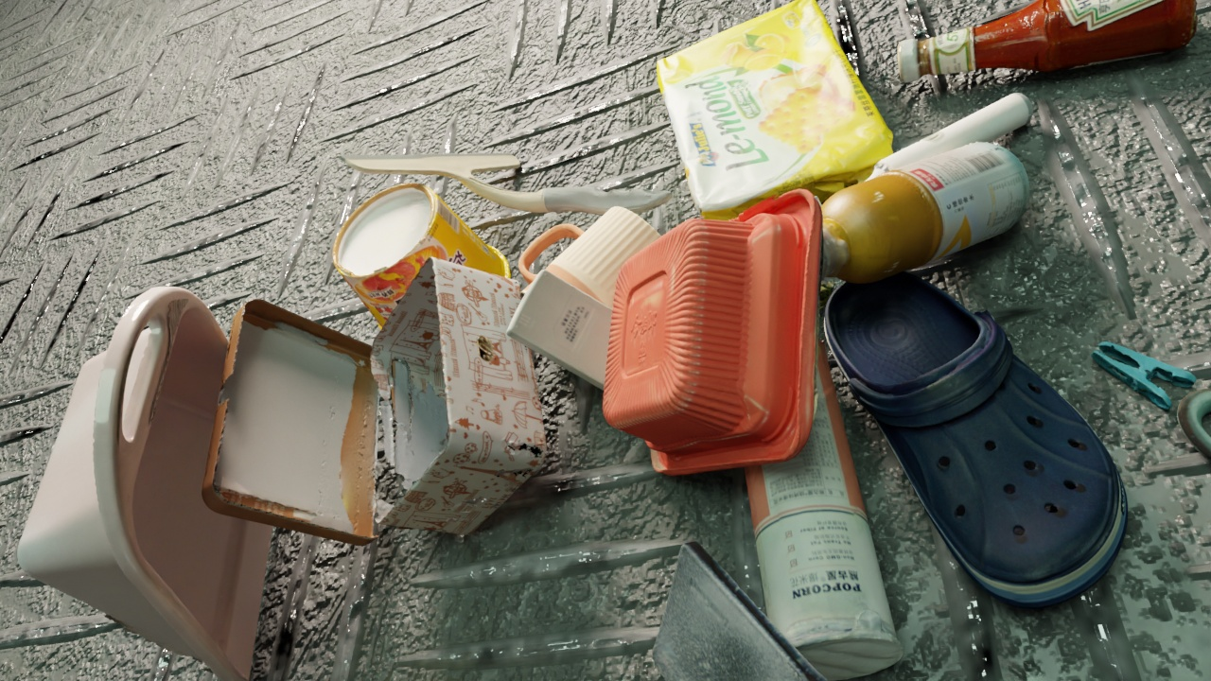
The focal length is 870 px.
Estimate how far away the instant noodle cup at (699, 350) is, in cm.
55.3
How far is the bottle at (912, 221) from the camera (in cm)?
58.3
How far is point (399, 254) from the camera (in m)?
0.738
